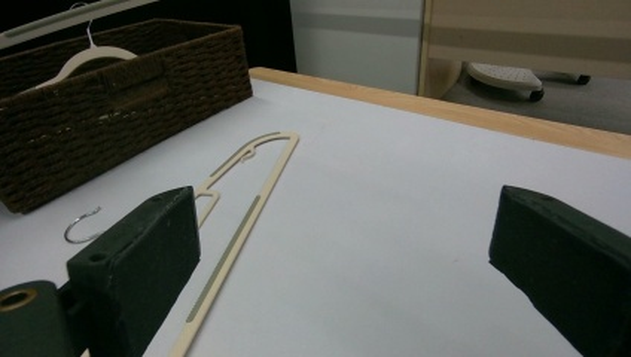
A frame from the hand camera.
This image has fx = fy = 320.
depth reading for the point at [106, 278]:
57 millimeters
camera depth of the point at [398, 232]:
295 millimeters
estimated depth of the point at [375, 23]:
1452 millimeters
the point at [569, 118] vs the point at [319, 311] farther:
the point at [569, 118]
